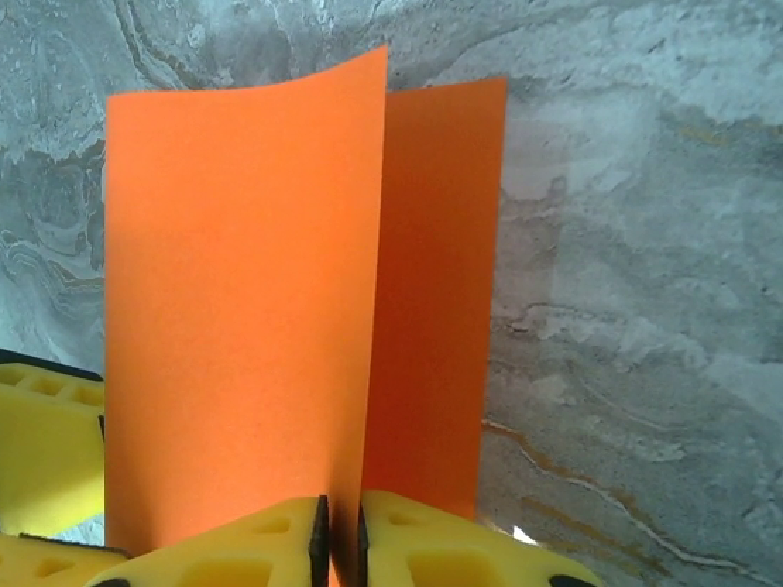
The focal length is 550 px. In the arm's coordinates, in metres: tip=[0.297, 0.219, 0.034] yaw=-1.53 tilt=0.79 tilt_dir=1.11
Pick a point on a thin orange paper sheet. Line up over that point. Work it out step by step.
Thin orange paper sheet: pixel (442, 130)
Where the gripper would land: (339, 519)
Gap right in the picture ≈ 0.009 m
Gap up in the picture ≈ 0.066 m
Picture right, in the arm's axes = (cos(yaw), sin(yaw)) = (cos(-1.53), sin(-1.53)) = (0.041, -0.999)
Picture up, in the arm's axes = (-sin(yaw), cos(yaw)) = (0.999, 0.041)
Move = gap right × picture right + gap up × picture up = 0.009 × (0.041, -0.999) + 0.066 × (0.999, 0.041) = (0.066, -0.006) m
Goal = tip + move = (0.297, 0.219) + (0.066, -0.006) = (0.363, 0.213) m
Distance to move = √(0.066² + (-0.006)²) = 0.066 m
Already lined up (within 0.02 m)? 0.066 ≥ 0.02, so no
